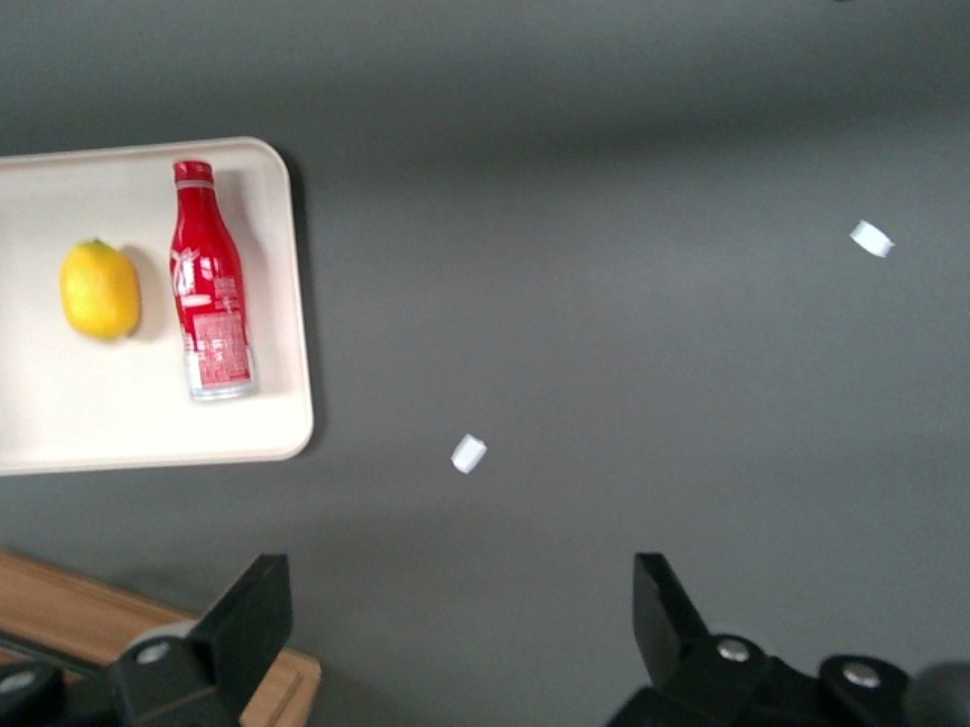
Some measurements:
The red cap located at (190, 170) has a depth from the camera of 0.454 metres.
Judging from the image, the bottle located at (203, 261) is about 0.190 metres long.
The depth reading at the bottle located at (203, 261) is 0.455 metres.
